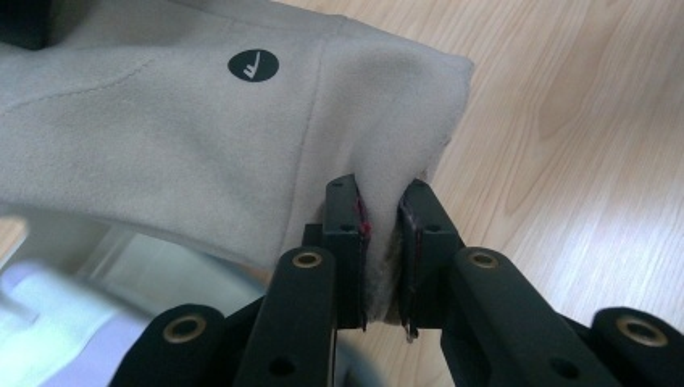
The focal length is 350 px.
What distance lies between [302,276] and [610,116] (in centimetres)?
25.0

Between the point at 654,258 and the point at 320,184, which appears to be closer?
the point at 320,184

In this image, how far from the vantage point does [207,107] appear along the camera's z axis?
6.72 inches

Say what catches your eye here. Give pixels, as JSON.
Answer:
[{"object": "round black logo", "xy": [254, 65]}]

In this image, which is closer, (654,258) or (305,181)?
(305,181)

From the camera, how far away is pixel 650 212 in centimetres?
19.8

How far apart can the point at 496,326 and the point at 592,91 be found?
250mm

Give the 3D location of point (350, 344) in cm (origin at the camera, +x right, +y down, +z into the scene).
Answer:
(0.6, 9.0, 20.8)

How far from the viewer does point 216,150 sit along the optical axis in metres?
0.164

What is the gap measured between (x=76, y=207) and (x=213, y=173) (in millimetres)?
56

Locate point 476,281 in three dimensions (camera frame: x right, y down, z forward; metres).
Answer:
(0.025, 0.016, 0.065)

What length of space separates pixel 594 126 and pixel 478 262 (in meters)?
0.213

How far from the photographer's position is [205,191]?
0.158 meters

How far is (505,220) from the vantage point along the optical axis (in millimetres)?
215

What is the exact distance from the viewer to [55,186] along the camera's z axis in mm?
149

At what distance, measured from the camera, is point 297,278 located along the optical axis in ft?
0.215

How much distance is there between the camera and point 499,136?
0.778 feet

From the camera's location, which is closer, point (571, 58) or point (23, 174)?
point (23, 174)
